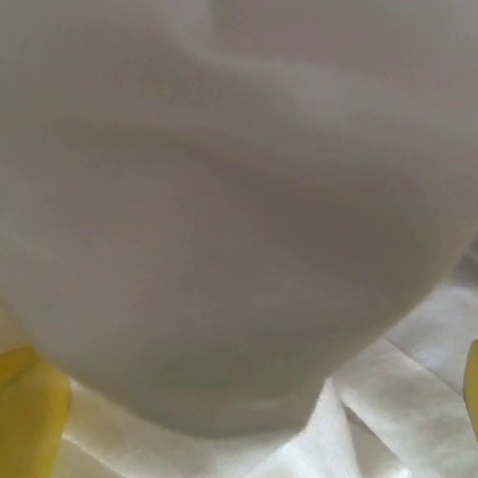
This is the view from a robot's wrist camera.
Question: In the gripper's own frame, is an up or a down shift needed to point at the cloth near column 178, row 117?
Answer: up

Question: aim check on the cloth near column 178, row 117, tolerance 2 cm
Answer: no

